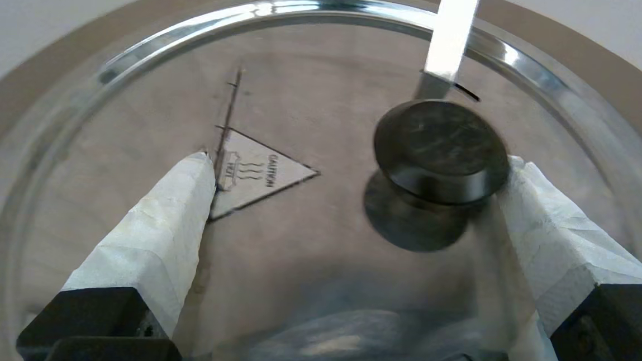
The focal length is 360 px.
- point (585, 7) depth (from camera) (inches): 8.2
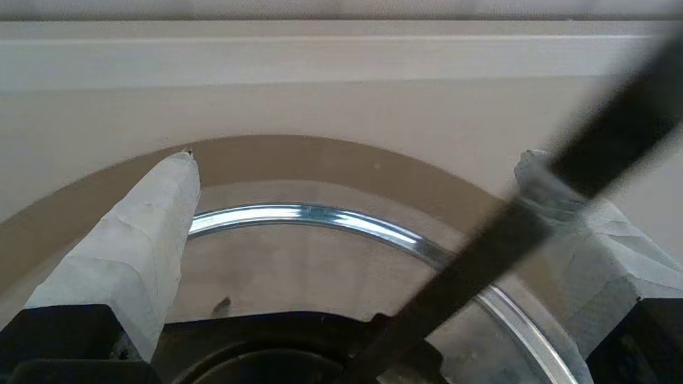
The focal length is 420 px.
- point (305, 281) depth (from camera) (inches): 6.8
